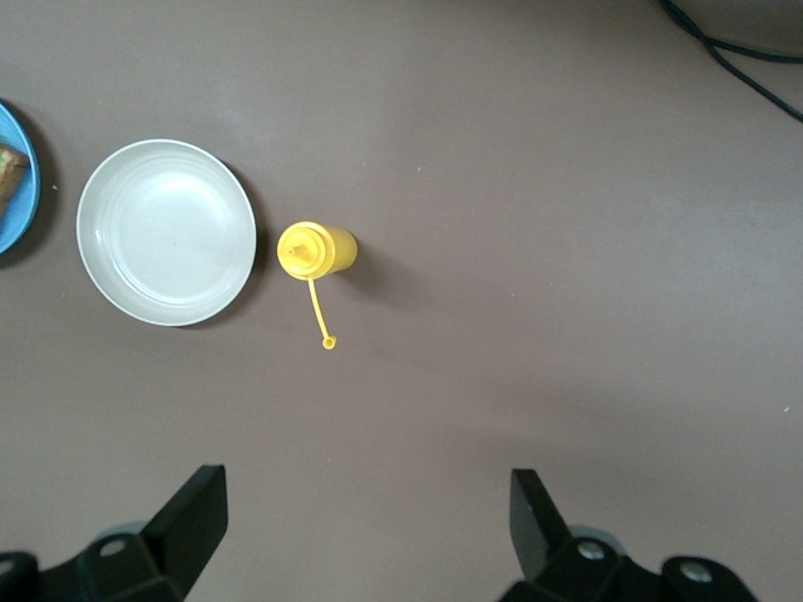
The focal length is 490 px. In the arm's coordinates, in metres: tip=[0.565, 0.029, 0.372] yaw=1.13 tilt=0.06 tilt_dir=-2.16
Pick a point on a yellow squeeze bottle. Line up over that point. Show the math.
Yellow squeeze bottle: pixel (314, 250)
Going straight down, the gripper lands at: (412, 320)
Gap right in the picture ≈ -0.077 m
Gap up in the picture ≈ 0.078 m
Picture right, in the arm's axes = (cos(yaw), sin(yaw)) = (cos(1.13), sin(1.13)) = (0.427, 0.904)
Picture up, in the arm's axes = (-sin(yaw), cos(yaw)) = (-0.904, 0.427)
Move = gap right × picture right + gap up × picture up = -0.077 × (0.427, 0.904) + 0.078 × (-0.904, 0.427) = (-0.103, -0.036) m
New position = tip + move = (0.565, 0.029) + (-0.103, -0.036) = (0.462, -0.007) m
Length of the move = √((-0.103)² + (-0.036)²) = 0.109 m
Lined up before the move (within 0.02 m)? 0.109 ≥ 0.02, so no
